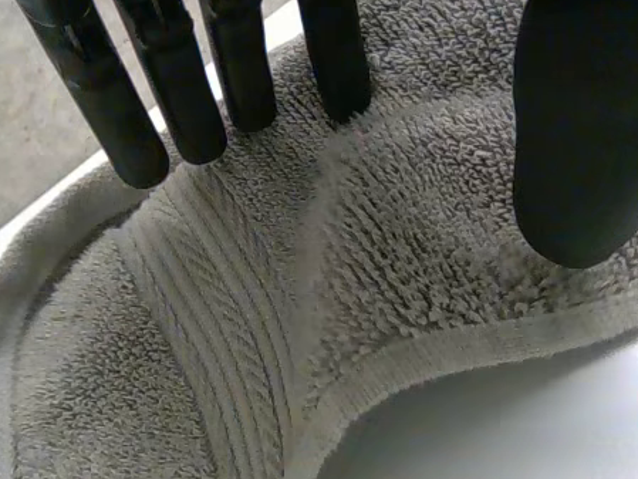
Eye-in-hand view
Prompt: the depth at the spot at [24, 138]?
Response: 60.0 centimeters

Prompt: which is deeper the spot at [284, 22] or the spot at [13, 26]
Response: the spot at [284, 22]

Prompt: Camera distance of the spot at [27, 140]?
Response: 60.2 centimeters

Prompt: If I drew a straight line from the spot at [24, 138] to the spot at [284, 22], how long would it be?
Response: 35.4 centimeters

